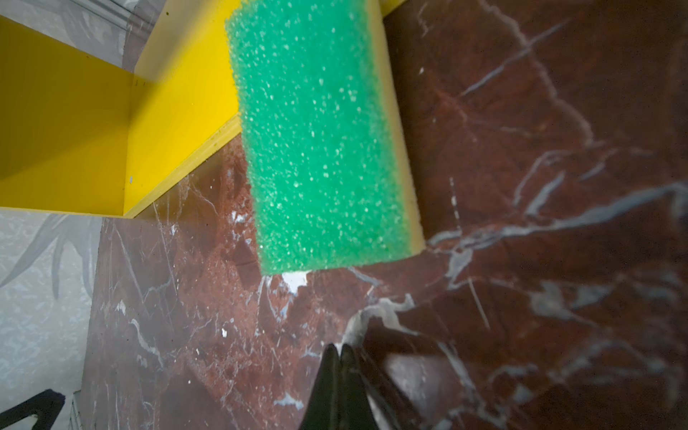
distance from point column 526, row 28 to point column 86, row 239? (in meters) 0.715 meters
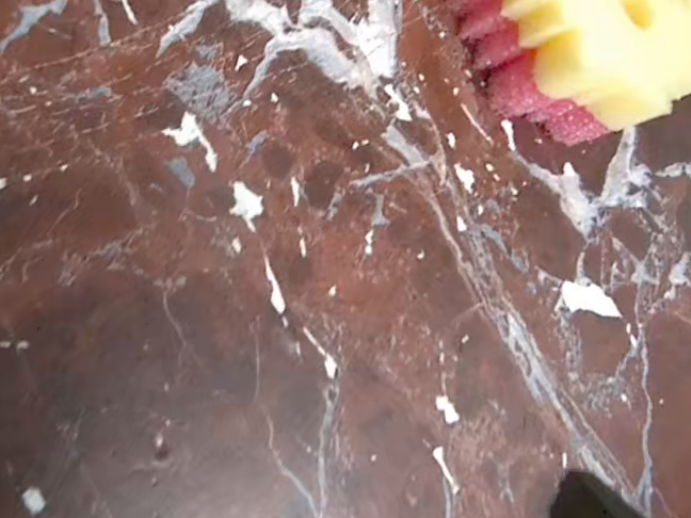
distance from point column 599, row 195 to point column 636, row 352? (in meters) 0.051 meters
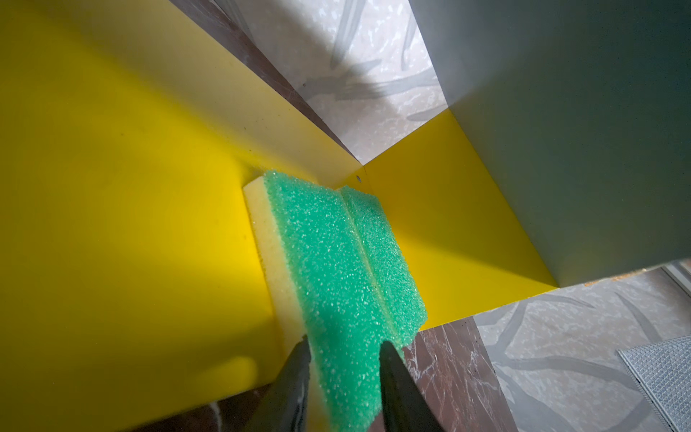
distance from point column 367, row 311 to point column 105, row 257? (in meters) 0.113 meters
